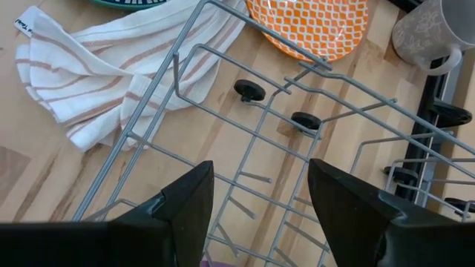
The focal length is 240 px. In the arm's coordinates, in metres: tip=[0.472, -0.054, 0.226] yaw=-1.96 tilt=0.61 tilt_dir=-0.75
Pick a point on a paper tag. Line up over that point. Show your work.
Paper tag: at (24, 22)
Spot straight below the gripper: (204, 180)
Error right in the image ≈ -0.232 m
Error up in the image ≈ 0.190 m
Image right, in the arm's axes = (cos(yaw), sin(yaw)) = (cos(-1.96), sin(-1.96)) = (-0.379, -0.925)
Image up, in the arm's axes = (-sin(yaw), cos(yaw)) = (0.925, -0.379)
Move = error right × image right + error up × image up = -0.232 × (-0.379, -0.925) + 0.190 × (0.925, -0.379) = (0.264, 0.143) m
Target = tip + move = (0.472, -0.054) + (0.264, 0.143) = (0.736, 0.089) m
Length of the move = √(0.264² + 0.143²) = 0.300 m
Lined up before the move (within 0.02 m)? 0.300 ≥ 0.02, so no
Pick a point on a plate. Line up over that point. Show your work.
Plate: at (323, 24)
Spot straight below the gripper: (204, 180)
Error right in the image ≈ 0.189 m
Error up in the image ≈ 0.257 m
Image right, in the arm's axes = (cos(yaw), sin(yaw)) = (cos(-1.96), sin(-1.96)) = (-0.379, -0.925)
Image up, in the arm's axes = (-sin(yaw), cos(yaw)) = (0.925, -0.379)
Move = error right × image right + error up × image up = 0.189 × (-0.379, -0.925) + 0.257 × (0.925, -0.379) = (0.166, -0.272) m
Target = tip + move = (0.472, -0.054) + (0.166, -0.272) = (0.638, -0.326) m
Length of the move = √(0.166² + (-0.272)²) = 0.319 m
Lined up before the move (within 0.02 m)? 0.319 ≥ 0.02, so no
